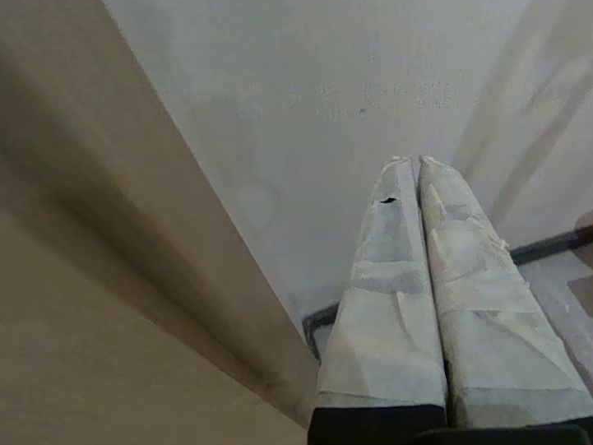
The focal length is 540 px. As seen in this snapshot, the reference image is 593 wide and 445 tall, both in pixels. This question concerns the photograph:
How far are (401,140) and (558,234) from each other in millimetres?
422

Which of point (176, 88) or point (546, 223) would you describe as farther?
point (546, 223)

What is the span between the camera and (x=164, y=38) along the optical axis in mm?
292

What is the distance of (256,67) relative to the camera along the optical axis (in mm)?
325

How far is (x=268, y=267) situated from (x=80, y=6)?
1.182ft

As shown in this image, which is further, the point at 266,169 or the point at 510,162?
the point at 510,162

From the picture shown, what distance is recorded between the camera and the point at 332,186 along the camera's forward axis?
1.523 feet

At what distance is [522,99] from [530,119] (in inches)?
1.37

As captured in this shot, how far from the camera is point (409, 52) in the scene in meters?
0.339

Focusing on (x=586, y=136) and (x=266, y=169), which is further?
(x=586, y=136)

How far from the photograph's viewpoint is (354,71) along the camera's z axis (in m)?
0.344

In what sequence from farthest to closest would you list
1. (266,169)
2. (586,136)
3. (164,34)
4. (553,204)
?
(553,204) > (586,136) > (266,169) > (164,34)

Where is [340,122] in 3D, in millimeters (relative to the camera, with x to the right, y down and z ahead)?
(33, -73, 388)

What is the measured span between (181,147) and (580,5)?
0.937 feet

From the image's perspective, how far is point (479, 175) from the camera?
509 mm

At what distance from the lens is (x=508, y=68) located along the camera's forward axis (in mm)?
375

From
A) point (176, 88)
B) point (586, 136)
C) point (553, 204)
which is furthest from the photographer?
point (553, 204)

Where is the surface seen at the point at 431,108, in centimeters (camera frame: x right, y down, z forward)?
(10.3, -8.7, 39.7)

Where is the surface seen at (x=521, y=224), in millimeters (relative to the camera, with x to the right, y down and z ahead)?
(288, 4, 654)

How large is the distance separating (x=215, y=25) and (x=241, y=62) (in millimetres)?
31

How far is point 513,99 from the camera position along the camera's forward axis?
409 millimetres

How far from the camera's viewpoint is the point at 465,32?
33.4 cm

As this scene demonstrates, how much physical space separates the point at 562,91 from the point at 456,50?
5.22 inches
